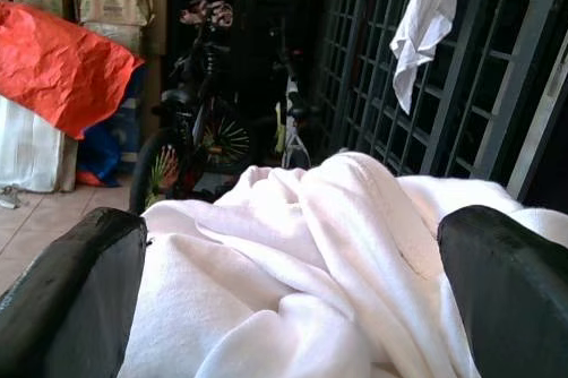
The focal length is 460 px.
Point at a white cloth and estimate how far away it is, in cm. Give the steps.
Location: (427, 23)
Endpoints: (407, 9), (451, 25)
Apparent size = √((451 - 407)² + (25 - 9)²) = 47 px
Physical size ≈ 10.9 cm
Distance = focal length × physical size / apparent size = 460 × 10.9 / 47 = 106.7 cm
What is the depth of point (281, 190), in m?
0.22
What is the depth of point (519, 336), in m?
0.08
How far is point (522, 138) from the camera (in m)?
1.06
